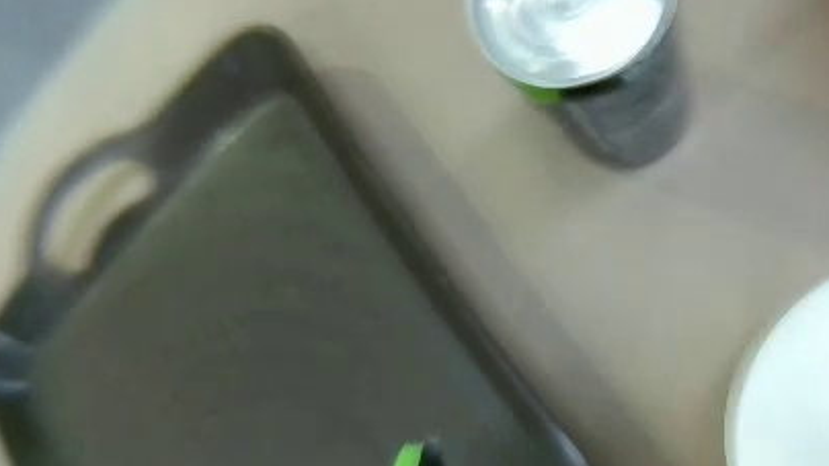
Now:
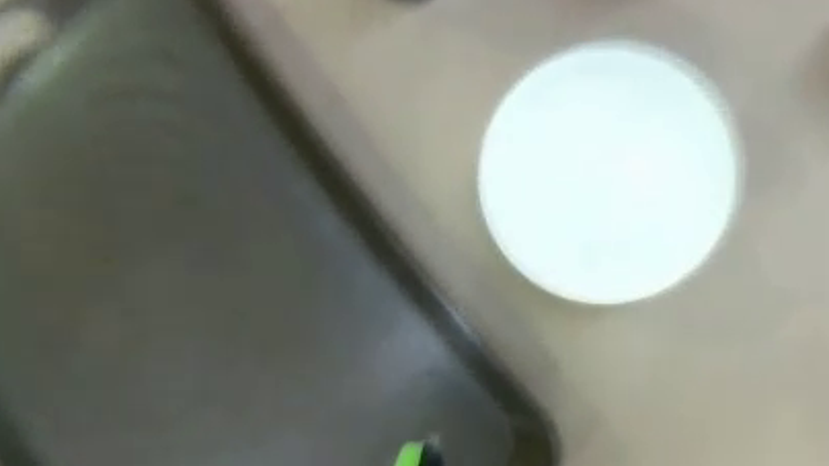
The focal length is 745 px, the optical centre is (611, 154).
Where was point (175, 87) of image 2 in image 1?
[315, 269]
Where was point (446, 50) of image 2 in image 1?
[678, 234]
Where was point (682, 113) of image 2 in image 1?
out of view
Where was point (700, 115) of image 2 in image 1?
out of view
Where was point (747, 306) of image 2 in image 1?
out of view
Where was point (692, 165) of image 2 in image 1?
out of view
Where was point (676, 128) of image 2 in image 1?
out of view
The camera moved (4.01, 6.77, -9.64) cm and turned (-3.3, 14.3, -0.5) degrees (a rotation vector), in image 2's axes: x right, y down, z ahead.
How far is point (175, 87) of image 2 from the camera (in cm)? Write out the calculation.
Same point in image 1: (315, 269)
Lens distortion: too large to triangulate
Estimated depth ≈ 35.6 cm
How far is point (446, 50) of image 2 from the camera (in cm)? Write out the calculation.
Same point in image 1: (678, 234)
Lens distortion: small
Corrected for the turn = (678, 234) rotated by (3.3, -14.3, 0.5) degrees = (490, 191)
Shift in y = 191 − 50 = 141 px
Pixels from centre = 191 − 154 = 37 px
Depth = (focal length × move down − pixels from centre × move ahead) ÷ shift = (745 × 6.77 − 37 × (-9.64)) ÷ 141 = (5043.65 − (-356.68)) ÷ 141 = 5400.33 ÷ 141 = 38.3 cm
